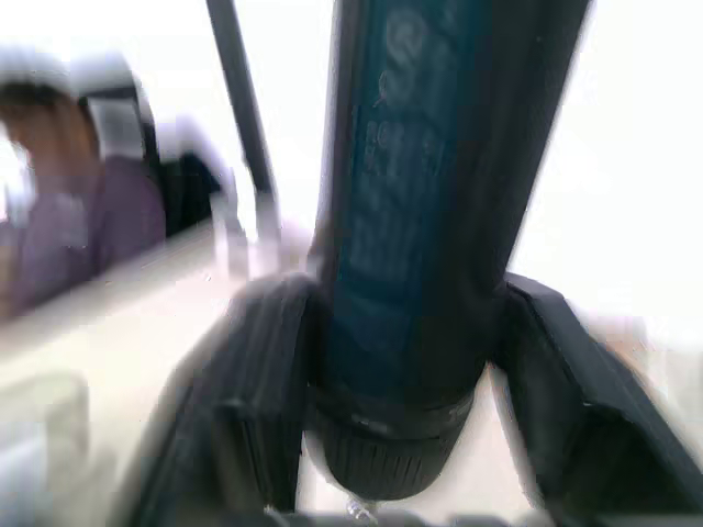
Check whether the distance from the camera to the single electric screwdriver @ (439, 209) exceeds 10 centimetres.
No.
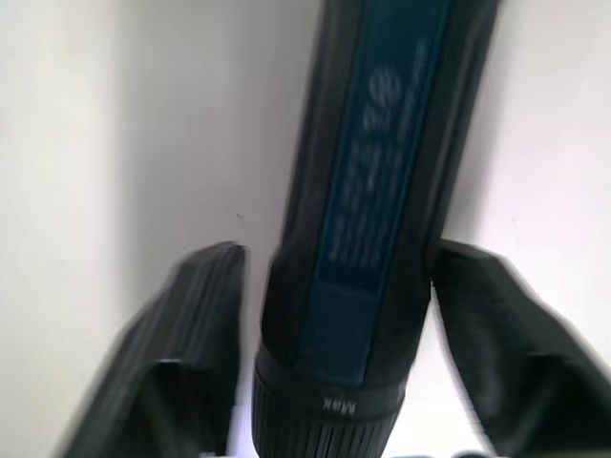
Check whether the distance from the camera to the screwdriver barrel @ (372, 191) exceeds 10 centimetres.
No.
